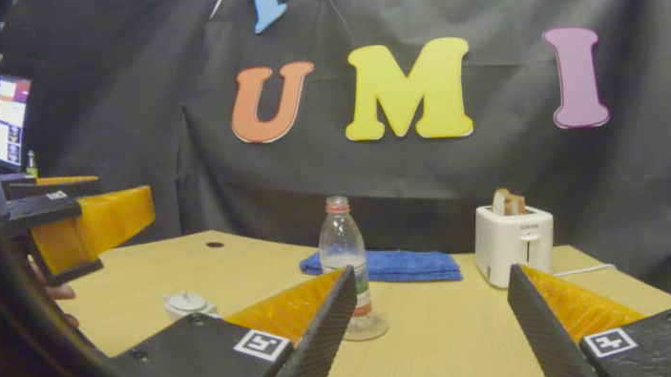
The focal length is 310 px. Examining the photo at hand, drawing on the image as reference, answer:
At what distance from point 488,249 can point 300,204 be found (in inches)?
23.28

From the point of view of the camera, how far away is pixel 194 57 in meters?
1.25

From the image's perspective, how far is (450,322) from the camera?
439mm

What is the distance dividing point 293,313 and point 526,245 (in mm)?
513

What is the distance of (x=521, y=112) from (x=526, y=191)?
24.0cm

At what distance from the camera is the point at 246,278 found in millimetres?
678

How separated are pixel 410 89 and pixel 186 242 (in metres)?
0.91

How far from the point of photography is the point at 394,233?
843 mm

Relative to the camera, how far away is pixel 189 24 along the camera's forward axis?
1.19 meters

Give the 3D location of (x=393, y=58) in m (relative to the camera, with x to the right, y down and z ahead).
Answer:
(0.159, -0.440, 0.826)

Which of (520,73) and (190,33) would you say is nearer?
(520,73)

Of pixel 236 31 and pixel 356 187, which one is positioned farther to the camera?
pixel 236 31

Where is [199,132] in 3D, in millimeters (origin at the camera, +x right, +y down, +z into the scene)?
(-592, -231, 1190)

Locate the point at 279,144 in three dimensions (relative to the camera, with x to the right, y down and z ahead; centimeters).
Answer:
(-19.1, -15.6, 99.7)

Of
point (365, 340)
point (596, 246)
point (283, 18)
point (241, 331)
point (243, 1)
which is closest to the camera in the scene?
point (241, 331)

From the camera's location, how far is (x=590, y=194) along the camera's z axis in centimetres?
58.2

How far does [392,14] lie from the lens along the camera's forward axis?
831 millimetres

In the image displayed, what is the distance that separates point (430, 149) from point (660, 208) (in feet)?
2.25

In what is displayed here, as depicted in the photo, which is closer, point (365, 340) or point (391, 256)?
point (365, 340)

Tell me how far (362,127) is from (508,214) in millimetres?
495

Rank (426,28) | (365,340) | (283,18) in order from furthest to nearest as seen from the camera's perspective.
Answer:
(283,18), (426,28), (365,340)

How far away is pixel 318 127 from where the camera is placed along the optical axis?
0.93 metres

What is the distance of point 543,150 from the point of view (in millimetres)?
631
